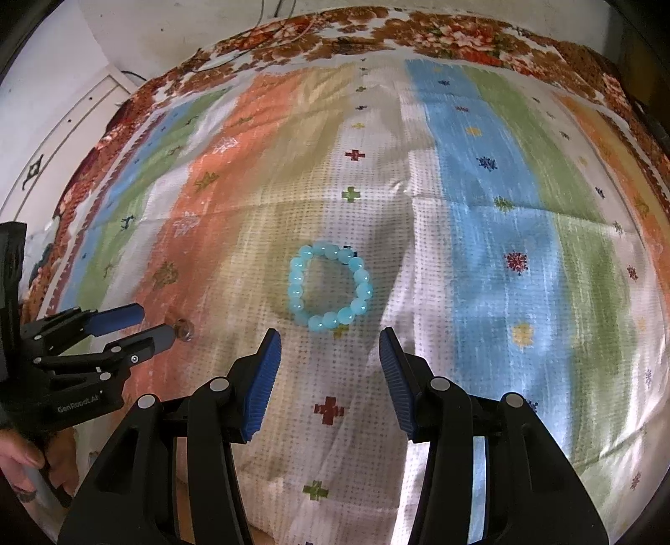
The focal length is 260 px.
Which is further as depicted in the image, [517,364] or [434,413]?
[517,364]

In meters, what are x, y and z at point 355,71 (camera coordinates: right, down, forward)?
(0.039, -0.370, 0.360)

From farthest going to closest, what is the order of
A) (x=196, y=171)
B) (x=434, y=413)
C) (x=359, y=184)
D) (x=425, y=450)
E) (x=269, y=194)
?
(x=196, y=171), (x=269, y=194), (x=359, y=184), (x=425, y=450), (x=434, y=413)

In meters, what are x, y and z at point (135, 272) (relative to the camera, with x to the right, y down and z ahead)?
(-0.240, -0.003, 0.243)

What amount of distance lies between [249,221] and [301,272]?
0.275 ft

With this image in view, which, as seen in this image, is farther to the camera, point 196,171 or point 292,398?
point 196,171

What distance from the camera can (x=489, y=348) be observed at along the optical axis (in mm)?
151

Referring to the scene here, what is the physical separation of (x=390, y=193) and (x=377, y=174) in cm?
2.7

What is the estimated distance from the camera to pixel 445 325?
0.164m

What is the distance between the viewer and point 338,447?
0.139 meters

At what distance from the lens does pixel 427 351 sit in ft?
0.519

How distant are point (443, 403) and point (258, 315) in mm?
157

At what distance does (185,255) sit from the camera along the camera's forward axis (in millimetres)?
238

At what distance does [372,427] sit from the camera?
14.1 centimetres

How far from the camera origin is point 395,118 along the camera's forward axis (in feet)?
0.871

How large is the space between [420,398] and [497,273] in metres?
0.148

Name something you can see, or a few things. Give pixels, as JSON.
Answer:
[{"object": "ring", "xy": [183, 327]}]

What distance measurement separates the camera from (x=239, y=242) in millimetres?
227
